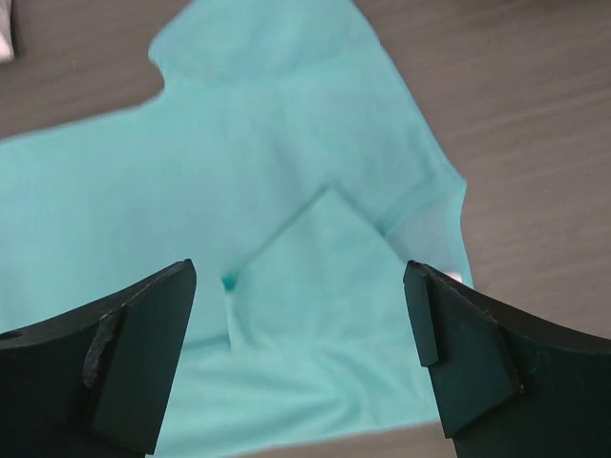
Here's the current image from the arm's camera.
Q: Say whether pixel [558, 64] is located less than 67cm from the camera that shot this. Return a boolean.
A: True
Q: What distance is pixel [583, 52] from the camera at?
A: Around 30.1cm.
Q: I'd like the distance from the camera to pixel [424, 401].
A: Around 32.3cm.
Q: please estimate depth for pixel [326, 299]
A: Around 32.8cm.
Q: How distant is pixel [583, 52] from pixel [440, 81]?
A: Around 11.5cm.
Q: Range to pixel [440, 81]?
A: Around 31.2cm.
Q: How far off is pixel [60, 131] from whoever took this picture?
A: Around 34.4cm.
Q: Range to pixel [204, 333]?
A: Around 33.7cm.
